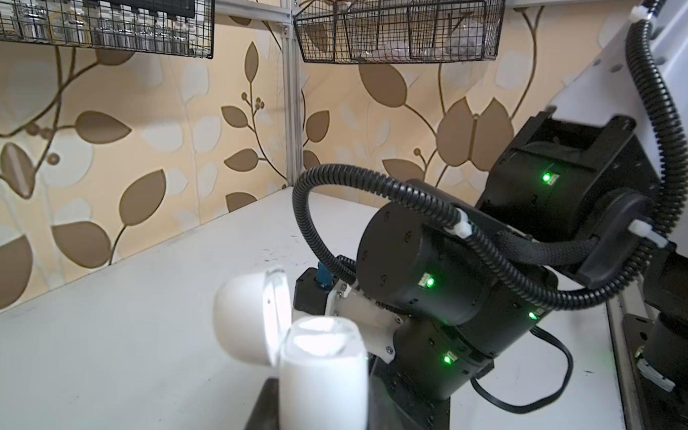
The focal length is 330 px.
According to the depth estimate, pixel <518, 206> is 22.3 centimeters from the camera.
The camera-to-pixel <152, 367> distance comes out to 36.7 centimeters.
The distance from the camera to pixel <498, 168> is 24.3 centimeters.
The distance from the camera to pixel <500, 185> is 23.8 centimeters.
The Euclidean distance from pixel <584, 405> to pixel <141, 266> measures 63.6 centimeters.
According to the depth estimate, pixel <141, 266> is 55.5 centimeters from the camera.
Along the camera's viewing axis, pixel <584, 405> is 35.3 centimeters out.
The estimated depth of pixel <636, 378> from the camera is 37.7 centimeters.
